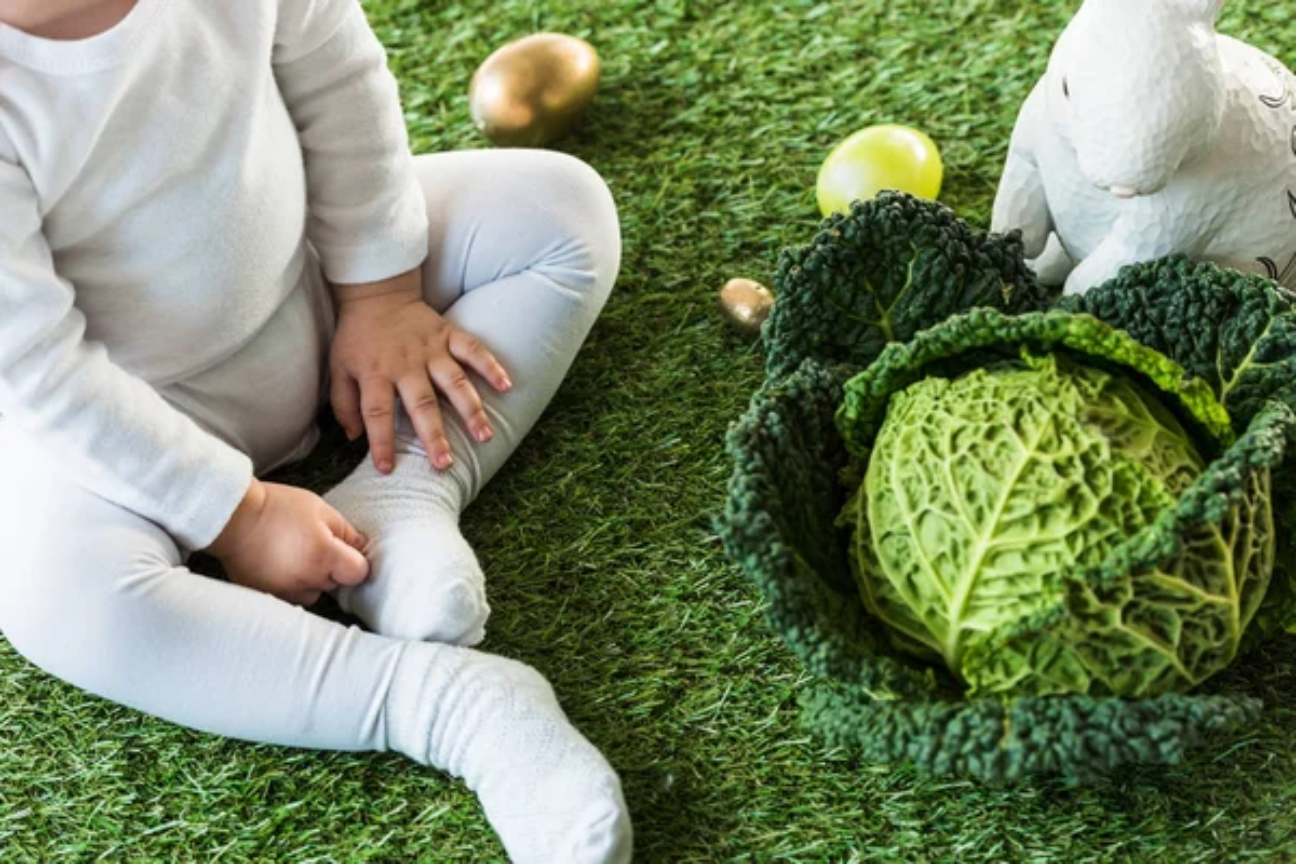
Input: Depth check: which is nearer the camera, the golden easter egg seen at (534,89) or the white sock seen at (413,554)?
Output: The white sock.
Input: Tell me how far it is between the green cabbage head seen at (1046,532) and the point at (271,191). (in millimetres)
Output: 375 millimetres.
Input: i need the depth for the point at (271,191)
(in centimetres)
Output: 109 centimetres.
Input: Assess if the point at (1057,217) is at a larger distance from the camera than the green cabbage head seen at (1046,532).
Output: Yes.
